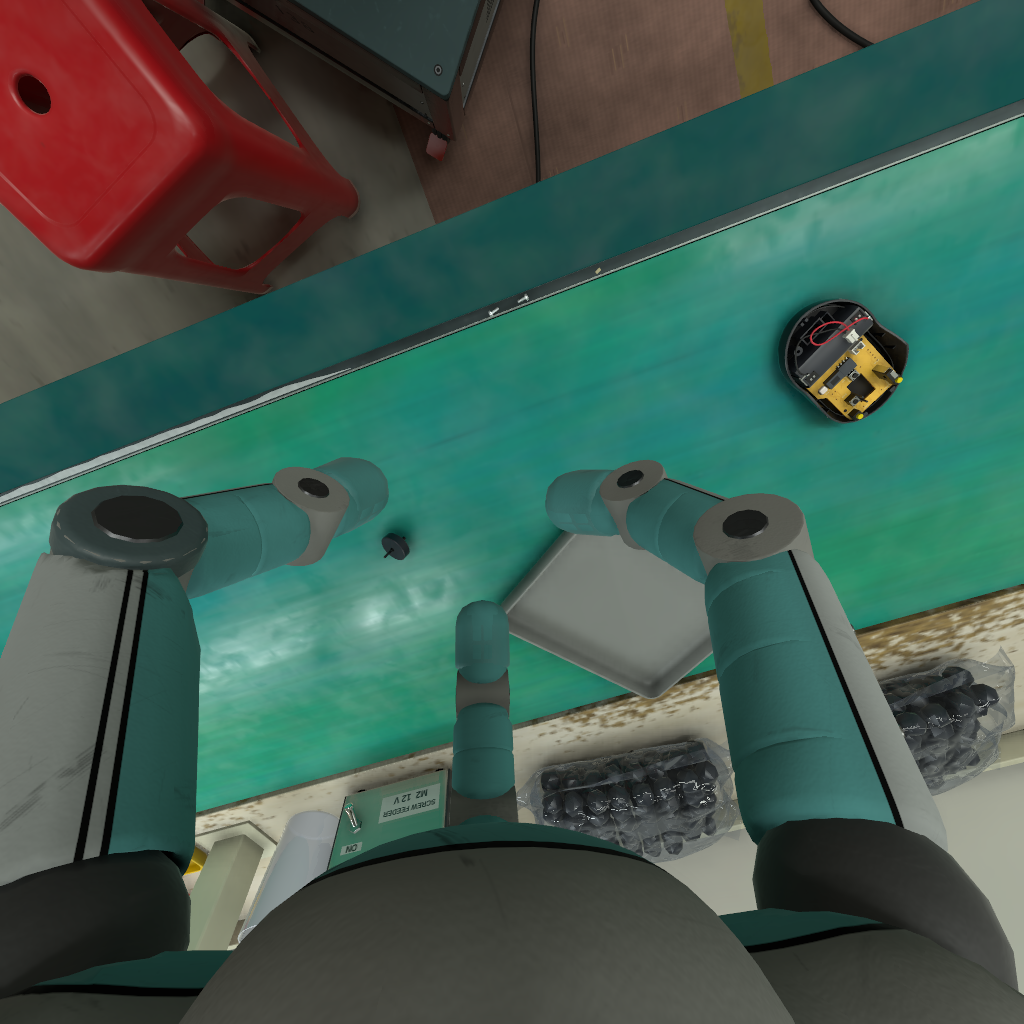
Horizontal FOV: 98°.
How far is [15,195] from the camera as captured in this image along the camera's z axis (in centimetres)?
46.5

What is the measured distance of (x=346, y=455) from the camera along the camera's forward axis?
333 mm

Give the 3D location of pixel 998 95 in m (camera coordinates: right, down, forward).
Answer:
(0.275, -0.235, 0.251)

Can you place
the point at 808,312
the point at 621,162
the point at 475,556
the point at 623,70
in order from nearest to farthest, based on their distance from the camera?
the point at 621,162 → the point at 808,312 → the point at 475,556 → the point at 623,70

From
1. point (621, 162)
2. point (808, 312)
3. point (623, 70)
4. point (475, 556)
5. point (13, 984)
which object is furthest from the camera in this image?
point (623, 70)

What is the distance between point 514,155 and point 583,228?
0.766 metres

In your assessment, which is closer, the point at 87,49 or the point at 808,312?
the point at 808,312

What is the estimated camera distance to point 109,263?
20.42 inches

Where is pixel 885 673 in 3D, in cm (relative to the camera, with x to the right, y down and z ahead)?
(40.7, 17.6, 48.5)

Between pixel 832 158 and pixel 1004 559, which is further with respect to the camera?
pixel 1004 559

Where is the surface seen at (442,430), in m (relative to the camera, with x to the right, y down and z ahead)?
(-0.051, -0.060, 0.328)

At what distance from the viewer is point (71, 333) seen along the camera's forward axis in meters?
0.947

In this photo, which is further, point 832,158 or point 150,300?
point 150,300

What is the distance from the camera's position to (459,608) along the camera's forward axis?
1.349 feet

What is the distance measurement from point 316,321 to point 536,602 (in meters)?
0.282

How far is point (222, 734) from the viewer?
18.71 inches

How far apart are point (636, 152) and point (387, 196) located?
0.800 metres

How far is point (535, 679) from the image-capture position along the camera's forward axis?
46.4cm

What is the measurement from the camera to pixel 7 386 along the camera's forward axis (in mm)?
990

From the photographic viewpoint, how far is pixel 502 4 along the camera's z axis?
702 mm

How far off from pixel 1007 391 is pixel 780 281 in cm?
21.6

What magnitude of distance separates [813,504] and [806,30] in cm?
97.2

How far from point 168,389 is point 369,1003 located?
374 millimetres
